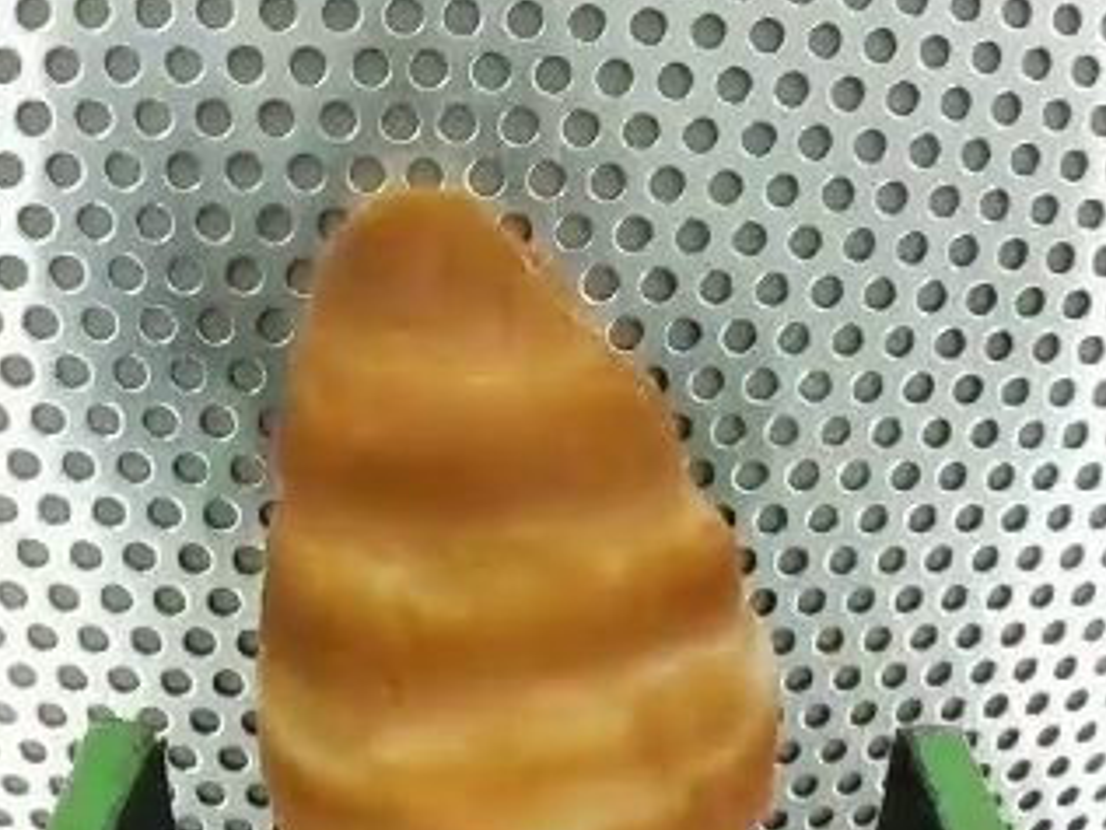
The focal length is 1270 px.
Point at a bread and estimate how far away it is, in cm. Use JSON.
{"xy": [516, 688], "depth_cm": 14.2}
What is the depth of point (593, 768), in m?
0.144
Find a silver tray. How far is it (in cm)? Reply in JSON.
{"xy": [1006, 71], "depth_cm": 16.7}
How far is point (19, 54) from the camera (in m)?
0.155
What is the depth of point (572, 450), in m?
0.144
